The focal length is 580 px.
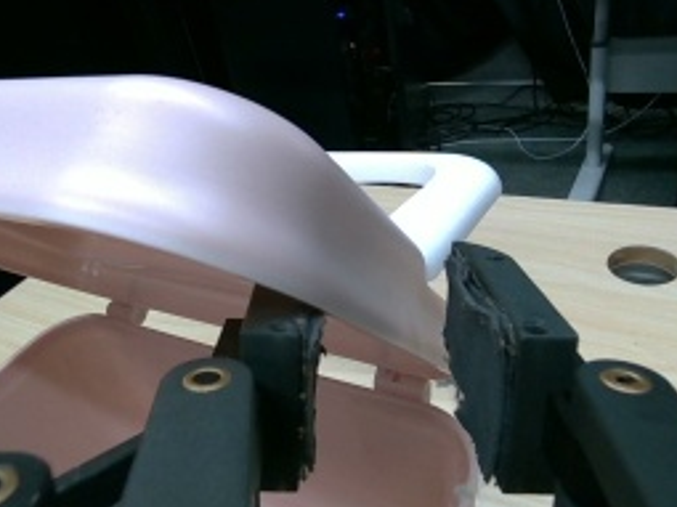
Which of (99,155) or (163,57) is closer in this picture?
(99,155)

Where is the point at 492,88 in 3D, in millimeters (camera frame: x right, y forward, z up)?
(596, 2237, 638)

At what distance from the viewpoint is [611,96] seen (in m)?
1.75

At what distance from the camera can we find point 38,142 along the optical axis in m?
0.08

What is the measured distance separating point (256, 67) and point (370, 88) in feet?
1.46

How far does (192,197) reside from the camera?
0.244 feet

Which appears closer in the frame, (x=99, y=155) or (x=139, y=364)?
(x=99, y=155)

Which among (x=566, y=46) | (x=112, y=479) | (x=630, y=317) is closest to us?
(x=112, y=479)

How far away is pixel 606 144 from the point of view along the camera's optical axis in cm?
175.4

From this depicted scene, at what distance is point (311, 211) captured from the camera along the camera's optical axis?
84mm

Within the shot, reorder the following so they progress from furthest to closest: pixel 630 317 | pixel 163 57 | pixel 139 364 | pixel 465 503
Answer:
pixel 163 57
pixel 630 317
pixel 139 364
pixel 465 503

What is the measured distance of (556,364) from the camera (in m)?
0.07

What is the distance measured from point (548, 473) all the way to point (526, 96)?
2302 millimetres

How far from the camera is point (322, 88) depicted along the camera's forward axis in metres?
1.70

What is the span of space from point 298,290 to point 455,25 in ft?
7.42

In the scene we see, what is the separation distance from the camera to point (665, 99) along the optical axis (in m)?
1.78

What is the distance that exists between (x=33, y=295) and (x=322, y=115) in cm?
128.6

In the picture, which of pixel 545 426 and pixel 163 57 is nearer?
pixel 545 426

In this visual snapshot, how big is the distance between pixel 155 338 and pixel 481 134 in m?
1.95

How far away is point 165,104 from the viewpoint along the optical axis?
0.08m

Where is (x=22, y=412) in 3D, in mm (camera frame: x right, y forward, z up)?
(-148, 268, -75)

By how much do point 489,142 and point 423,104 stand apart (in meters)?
0.32

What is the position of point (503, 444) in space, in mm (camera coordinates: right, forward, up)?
(23, 79, -26)
